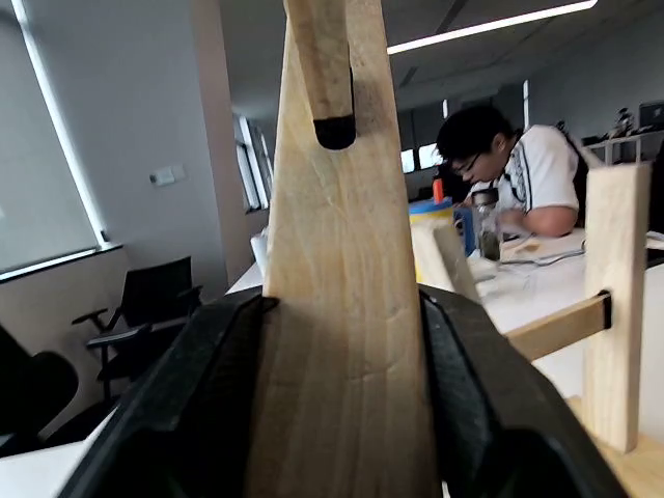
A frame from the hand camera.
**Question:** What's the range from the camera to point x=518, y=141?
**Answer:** 1.003 m

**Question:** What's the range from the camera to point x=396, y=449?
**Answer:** 0.064 m

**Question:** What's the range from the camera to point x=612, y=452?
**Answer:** 0.246 m

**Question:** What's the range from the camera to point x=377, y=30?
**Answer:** 0.112 m

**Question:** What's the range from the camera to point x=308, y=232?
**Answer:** 0.083 m

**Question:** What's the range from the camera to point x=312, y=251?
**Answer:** 0.082 m

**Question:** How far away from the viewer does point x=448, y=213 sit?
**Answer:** 0.554 m

